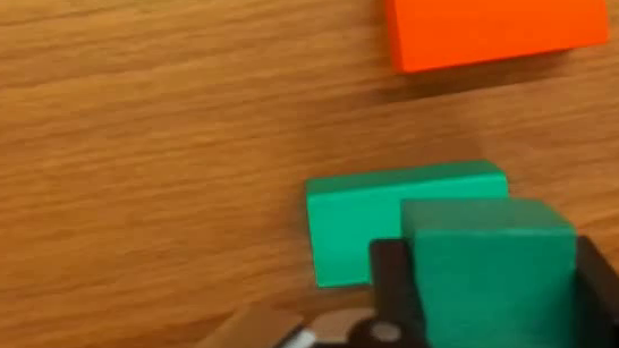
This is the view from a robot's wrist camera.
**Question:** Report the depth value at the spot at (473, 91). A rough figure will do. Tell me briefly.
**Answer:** The spot at (473, 91) sits 27cm from the camera.

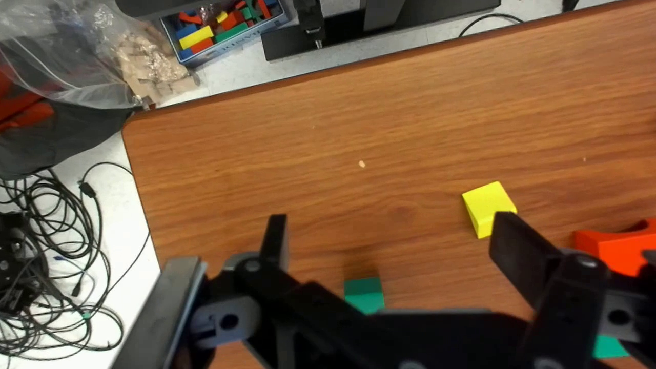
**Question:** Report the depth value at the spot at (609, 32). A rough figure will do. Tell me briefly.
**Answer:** The spot at (609, 32) sits 27cm from the camera.

